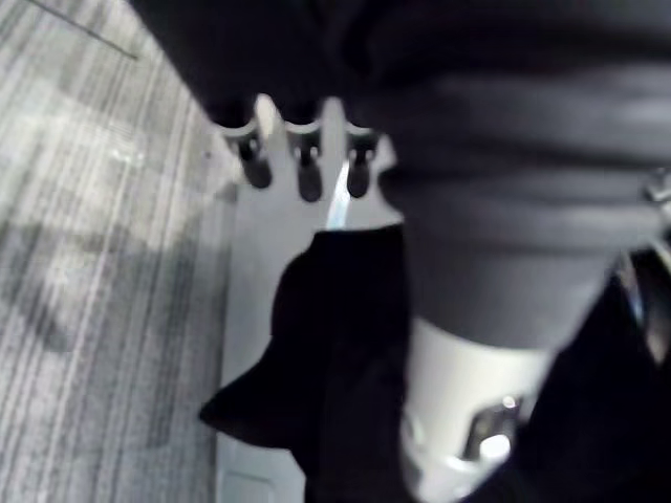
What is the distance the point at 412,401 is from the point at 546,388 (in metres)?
0.07

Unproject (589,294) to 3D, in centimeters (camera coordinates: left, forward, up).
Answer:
(-4.3, 5.5, -0.6)

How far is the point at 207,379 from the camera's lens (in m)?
0.32

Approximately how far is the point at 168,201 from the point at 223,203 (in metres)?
0.07

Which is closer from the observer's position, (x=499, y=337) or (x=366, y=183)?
(x=499, y=337)

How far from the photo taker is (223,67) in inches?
3.19

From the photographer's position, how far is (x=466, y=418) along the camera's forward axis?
7.4 centimetres

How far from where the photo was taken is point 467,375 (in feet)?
0.22

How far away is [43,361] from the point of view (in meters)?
0.24

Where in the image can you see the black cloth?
(326,357)

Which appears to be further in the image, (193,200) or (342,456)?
(193,200)

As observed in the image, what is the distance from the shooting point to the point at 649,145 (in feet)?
0.13

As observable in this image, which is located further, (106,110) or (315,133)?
(106,110)

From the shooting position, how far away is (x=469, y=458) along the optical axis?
0.08m

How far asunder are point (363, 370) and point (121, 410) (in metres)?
0.26

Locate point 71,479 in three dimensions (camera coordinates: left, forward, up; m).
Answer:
(0.200, 0.229, -0.161)

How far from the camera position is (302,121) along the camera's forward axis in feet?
0.40

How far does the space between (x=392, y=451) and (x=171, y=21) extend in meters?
0.13
